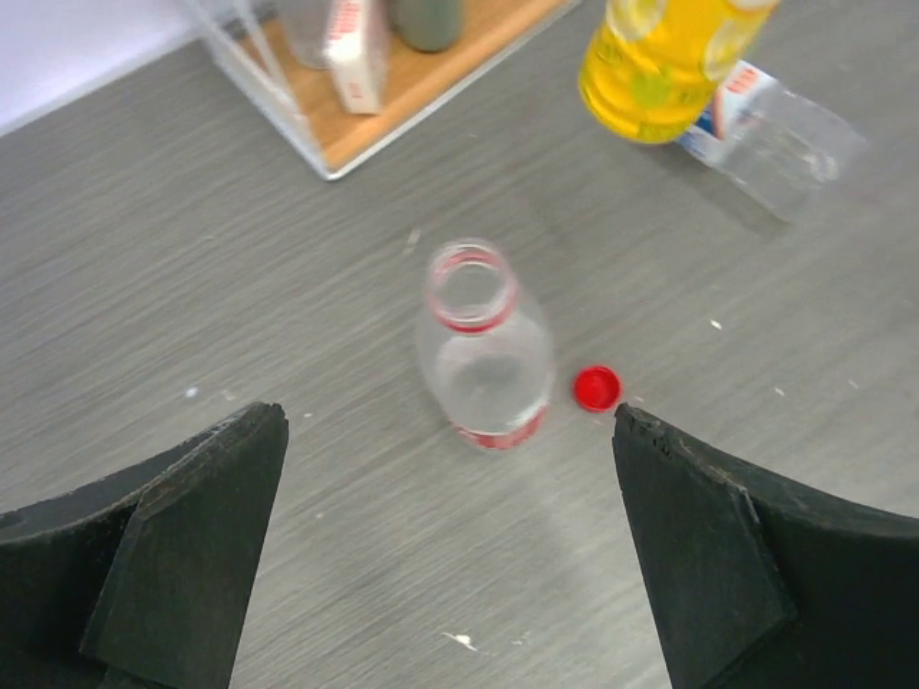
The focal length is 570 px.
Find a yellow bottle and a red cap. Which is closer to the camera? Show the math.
Yellow bottle: pixel (658, 58), depth ≈ 25.7 cm
Red cap: pixel (598, 388), depth ≈ 39.4 cm
Compare the depths: 25.7 < 39.4
Answer: yellow bottle
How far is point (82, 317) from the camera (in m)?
0.464
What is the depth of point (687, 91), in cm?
27.2
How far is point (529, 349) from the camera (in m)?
0.234
